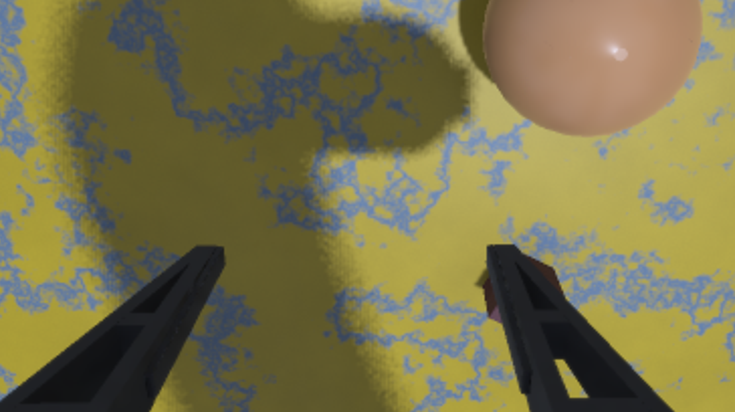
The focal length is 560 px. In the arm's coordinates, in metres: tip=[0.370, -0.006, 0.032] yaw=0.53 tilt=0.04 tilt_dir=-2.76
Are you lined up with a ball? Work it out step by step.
Ball: pixel (592, 31)
Spot straight below the gripper: (383, 120)
Offset right in the image: about 0.061 m
Offset up in the image: about 0.047 m
Image right, in the arm's axes = (cos(yaw), sin(yaw)) = (cos(0.53), sin(0.53)) = (0.863, 0.506)
Image up, in the arm's axes = (-sin(yaw), cos(yaw)) = (-0.506, 0.863)
Move = offset right * image right + offset up * image up = 0.061 * (0.863, 0.506) + 0.047 * (-0.506, 0.863) = (0.029, 0.071) m
Target = tip + move = (0.370, -0.006) + (0.029, 0.071) = (0.399, 0.065) m
Length of the move = sqrt(0.029^2 + 0.071^2) = 0.077 m
Lined up (within 0.02 m)? 0.077 >= 0.02, so no
